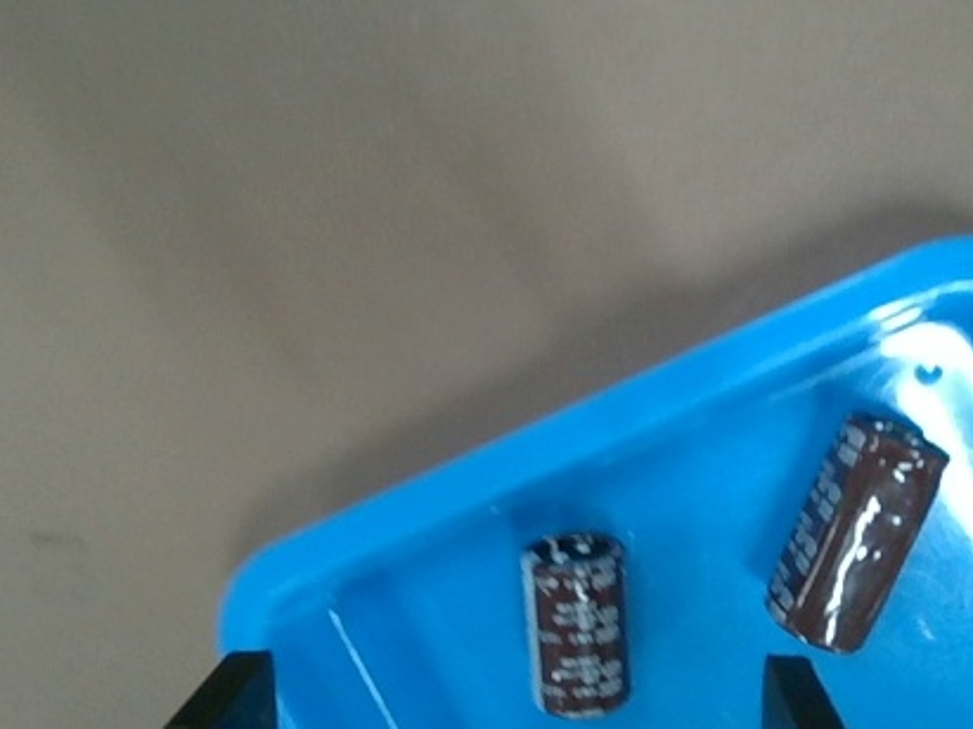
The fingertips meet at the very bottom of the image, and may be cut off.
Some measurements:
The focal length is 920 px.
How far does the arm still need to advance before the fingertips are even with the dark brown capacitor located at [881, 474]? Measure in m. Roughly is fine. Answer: Estimated 0.08 m.
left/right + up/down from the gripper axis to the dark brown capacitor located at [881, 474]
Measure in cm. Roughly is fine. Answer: Move the gripper 9 cm right and 3 cm up.
